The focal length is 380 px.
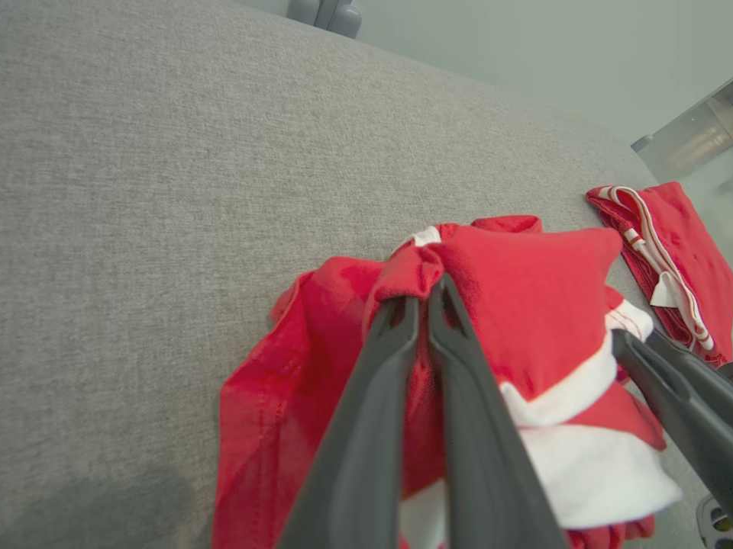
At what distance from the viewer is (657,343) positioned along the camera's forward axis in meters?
0.137

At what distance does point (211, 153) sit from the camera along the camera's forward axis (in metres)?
0.169

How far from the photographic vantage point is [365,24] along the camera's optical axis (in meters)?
0.559

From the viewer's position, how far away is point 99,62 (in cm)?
16.6

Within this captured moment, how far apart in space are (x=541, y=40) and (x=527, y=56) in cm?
3.4

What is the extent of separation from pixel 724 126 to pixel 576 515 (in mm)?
4548

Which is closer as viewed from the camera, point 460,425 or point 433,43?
point 460,425

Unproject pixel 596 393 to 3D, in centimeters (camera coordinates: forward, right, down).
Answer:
(10.0, 6.6, 3.4)

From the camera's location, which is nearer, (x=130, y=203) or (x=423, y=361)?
(x=423, y=361)

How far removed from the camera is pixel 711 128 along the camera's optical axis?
9.223 feet

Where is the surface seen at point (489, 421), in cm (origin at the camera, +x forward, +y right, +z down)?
(6.2, 2.1, 2.5)

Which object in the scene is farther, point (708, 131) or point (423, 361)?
point (708, 131)

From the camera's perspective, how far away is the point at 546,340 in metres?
0.097

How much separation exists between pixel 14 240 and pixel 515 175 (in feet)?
0.920

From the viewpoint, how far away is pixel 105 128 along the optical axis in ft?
0.505

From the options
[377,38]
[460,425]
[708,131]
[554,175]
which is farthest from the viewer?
[708,131]

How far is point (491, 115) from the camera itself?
0.317m

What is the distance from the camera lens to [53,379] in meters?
0.115

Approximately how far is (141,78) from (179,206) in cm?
6.9

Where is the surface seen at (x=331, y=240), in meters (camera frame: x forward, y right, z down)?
(0.175, -0.016, -0.016)

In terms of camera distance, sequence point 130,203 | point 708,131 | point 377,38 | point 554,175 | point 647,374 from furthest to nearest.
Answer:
point 708,131 → point 377,38 → point 554,175 → point 130,203 → point 647,374

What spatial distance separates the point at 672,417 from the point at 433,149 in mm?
195

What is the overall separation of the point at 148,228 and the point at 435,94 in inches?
9.27
